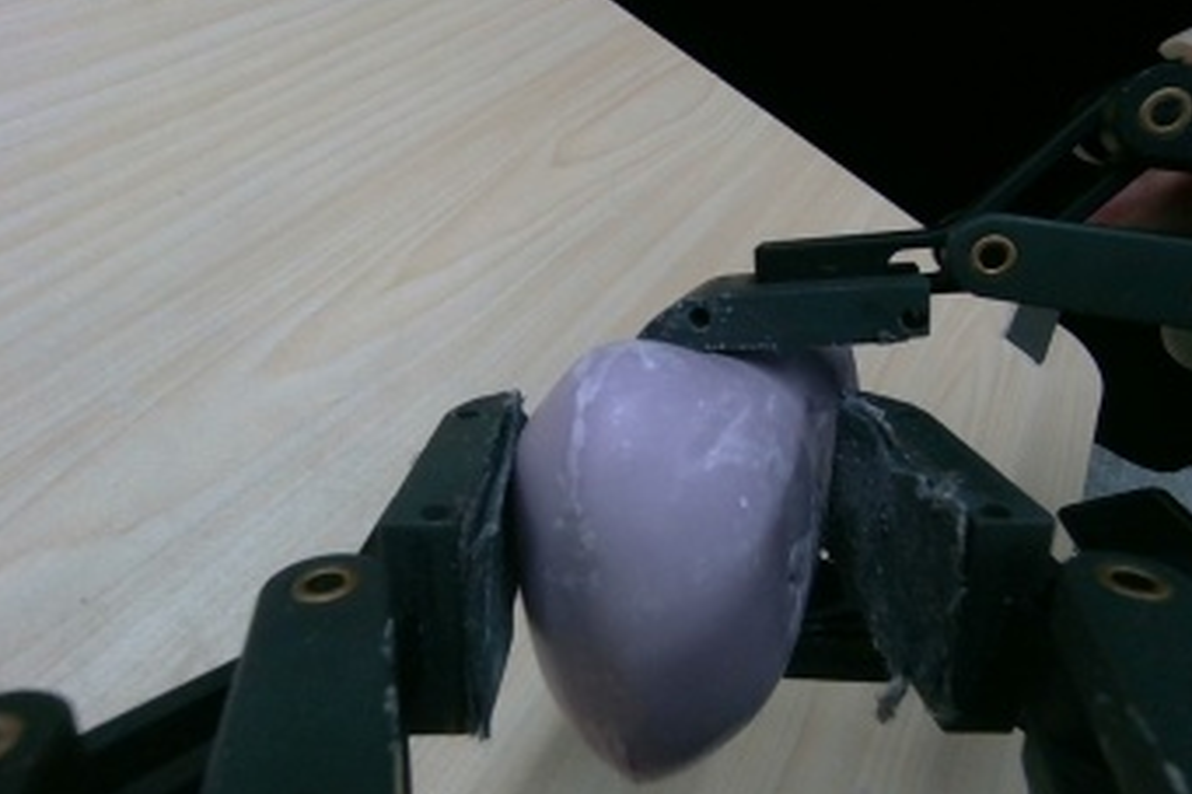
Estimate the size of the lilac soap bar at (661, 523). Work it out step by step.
Actual size ≈ 5.0 cm
Opposite edges: (612, 765), (697, 354)
Size in pixels = sqrt((697 - 612)^2 + (765 - 354)^2) = 420 px
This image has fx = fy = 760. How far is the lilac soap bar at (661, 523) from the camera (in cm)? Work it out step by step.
Distance from the camera = focal length * actual size / size in pixels = 760 * 5.0 / 420 = 9.0 cm
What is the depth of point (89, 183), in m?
0.231
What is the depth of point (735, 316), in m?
0.104
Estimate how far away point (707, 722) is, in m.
0.087
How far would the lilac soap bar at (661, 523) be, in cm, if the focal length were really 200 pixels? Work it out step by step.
Distance from the camera = focal length * actual size / size in pixels = 200 * 5.0 / 420 = 2.4 cm
